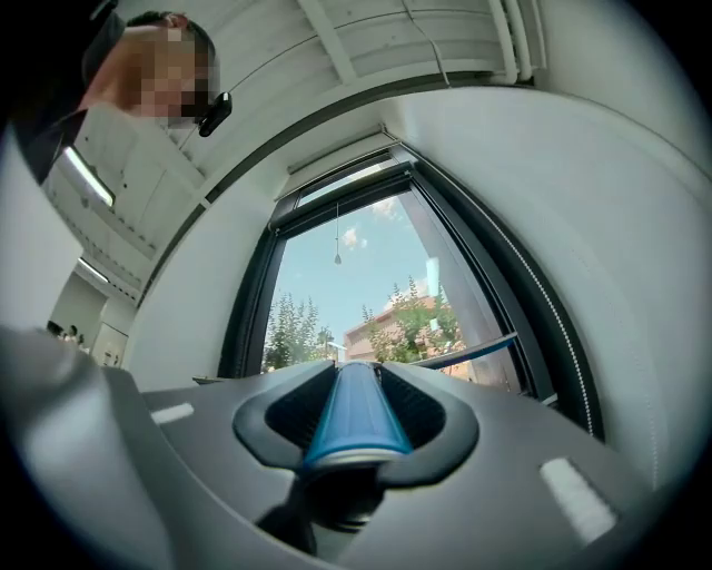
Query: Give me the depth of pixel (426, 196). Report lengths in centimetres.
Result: around 49.7 centimetres
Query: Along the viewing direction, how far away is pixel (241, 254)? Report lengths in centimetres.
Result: around 57.6 centimetres
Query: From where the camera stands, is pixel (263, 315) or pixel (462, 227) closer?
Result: pixel (462, 227)
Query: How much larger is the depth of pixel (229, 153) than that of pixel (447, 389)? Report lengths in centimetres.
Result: around 104.9 centimetres
